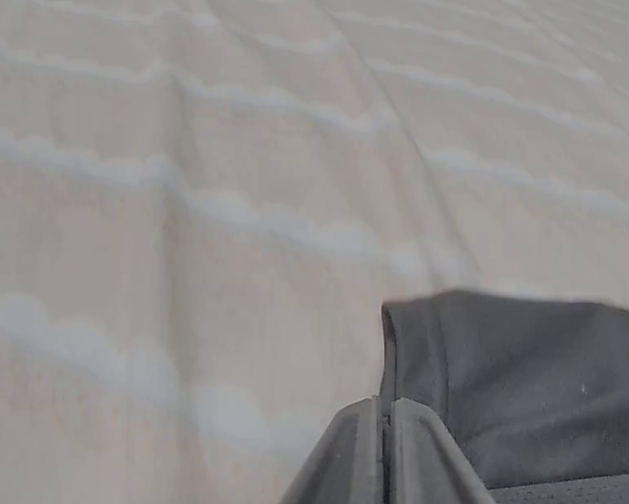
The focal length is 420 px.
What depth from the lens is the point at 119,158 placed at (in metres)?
0.191

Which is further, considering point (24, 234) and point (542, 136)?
point (542, 136)

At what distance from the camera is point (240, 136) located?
8.07 inches

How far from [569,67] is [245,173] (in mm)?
282

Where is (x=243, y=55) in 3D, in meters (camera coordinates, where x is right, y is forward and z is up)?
(-0.048, 0.253, 0.123)

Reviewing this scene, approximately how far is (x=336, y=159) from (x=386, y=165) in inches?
0.95

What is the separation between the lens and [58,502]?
0.108 metres

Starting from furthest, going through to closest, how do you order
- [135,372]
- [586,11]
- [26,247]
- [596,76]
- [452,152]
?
[586,11] → [596,76] → [452,152] → [26,247] → [135,372]

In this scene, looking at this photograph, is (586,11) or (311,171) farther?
(586,11)

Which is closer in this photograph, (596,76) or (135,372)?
(135,372)

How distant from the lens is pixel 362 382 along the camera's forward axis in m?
0.138

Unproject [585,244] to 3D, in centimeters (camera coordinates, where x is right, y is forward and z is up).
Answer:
(12.6, 17.4, 0.1)

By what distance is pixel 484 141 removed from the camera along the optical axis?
21.6 centimetres

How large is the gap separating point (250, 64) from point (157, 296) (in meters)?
0.164

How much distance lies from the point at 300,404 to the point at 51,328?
0.293 feet

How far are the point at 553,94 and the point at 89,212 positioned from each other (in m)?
0.293

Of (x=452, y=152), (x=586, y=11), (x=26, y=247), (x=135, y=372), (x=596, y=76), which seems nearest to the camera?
(x=135, y=372)

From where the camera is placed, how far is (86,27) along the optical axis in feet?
0.909

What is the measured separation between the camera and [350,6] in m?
0.316

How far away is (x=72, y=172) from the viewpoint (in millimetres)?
185

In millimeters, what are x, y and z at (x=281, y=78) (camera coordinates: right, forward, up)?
(-22, 238, 101)

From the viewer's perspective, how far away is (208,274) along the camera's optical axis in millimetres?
158
